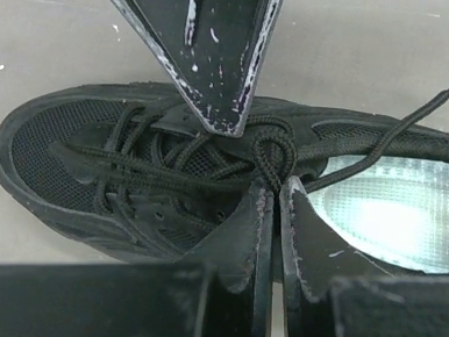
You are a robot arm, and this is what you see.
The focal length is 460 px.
1. is the shoe near x=114, y=164 more right than the gripper fingers
Reply YES or NO.
NO
2. Along the approach vector, what's the offset from the TCP to the shoe near x=114, y=164?
Around 1.3 inches
